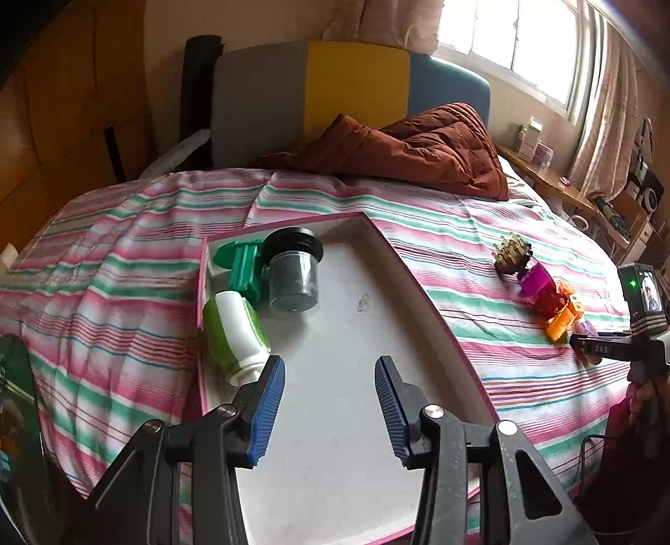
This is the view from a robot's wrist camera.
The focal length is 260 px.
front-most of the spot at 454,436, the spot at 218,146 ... The spot at 454,436
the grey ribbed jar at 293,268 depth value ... 21cm
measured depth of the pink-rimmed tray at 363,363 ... 20cm
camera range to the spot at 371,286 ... 25cm
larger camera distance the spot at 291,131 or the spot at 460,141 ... The spot at 291,131
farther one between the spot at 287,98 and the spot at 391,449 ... The spot at 287,98
